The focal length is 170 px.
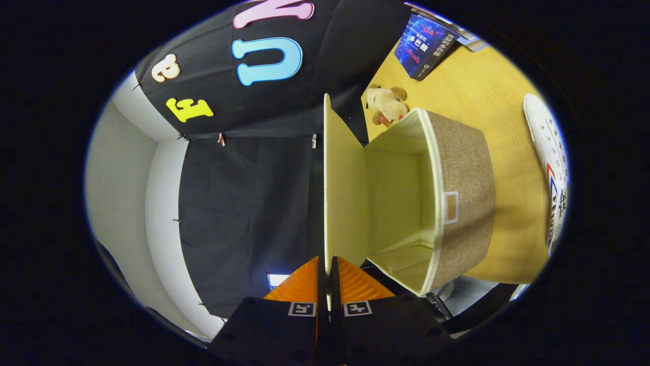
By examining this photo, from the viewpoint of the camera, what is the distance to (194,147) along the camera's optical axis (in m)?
1.047

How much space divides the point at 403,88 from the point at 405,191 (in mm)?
396

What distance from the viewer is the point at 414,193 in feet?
1.241

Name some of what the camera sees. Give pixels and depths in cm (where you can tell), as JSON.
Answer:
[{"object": "dark blue book", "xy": [426, 46]}, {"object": "wooden table", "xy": [487, 91]}, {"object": "white sneaker", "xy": [551, 168]}, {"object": "beige fabric storage box", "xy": [464, 203], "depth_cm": 16.1}, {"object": "small plush dog", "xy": [387, 104], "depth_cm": 45.7}]

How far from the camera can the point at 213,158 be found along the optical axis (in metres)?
1.060

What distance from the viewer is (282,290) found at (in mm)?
83

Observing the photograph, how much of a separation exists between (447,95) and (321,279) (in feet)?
1.485

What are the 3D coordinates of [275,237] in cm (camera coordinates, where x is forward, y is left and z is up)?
(102.1, 36.0, -36.4)

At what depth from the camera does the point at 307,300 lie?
7.3cm

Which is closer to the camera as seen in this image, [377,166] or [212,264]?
[377,166]

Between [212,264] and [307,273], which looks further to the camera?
[212,264]

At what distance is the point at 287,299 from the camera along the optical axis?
0.072m

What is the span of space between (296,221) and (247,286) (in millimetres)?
714

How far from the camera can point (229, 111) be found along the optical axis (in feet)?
2.769

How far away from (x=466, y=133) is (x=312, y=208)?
0.990 metres

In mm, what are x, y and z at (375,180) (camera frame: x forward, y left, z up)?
(364, -102, 23)

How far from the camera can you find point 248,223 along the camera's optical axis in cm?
101.6

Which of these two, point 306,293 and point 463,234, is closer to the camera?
point 306,293
